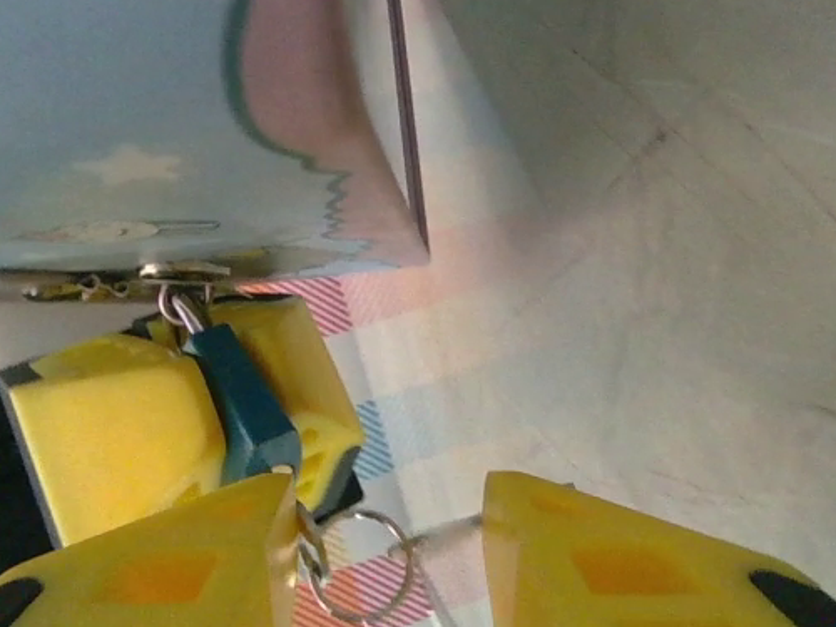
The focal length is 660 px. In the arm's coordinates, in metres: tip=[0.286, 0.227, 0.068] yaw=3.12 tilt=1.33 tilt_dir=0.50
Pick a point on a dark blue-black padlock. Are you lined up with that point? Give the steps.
Dark blue-black padlock: at (253, 423)
Where the gripper would land, going straight down: (754, 391)
Error right in the picture: about -0.017 m
Error up in the picture: about 0.002 m
Picture right, in the arm's axes = (cos(yaw), sin(yaw)) = (cos(3.12), sin(3.12)) = (-1.000, 0.022)
Picture up, in the arm's axes = (-sin(yaw), cos(yaw)) = (-0.022, -1.000)
Move = error right * picture right + error up * picture up = -0.017 * (-1.000, 0.022) + 0.002 * (-0.022, -1.000) = (0.017, -0.002) m
New position = tip + move = (0.286, 0.227) + (0.017, -0.002) = (0.303, 0.225) m
Length of the move = sqrt(0.017^2 + (-0.002)^2) = 0.017 m
Lined up (within 0.02 m)? 0.017 < 0.02, so yes
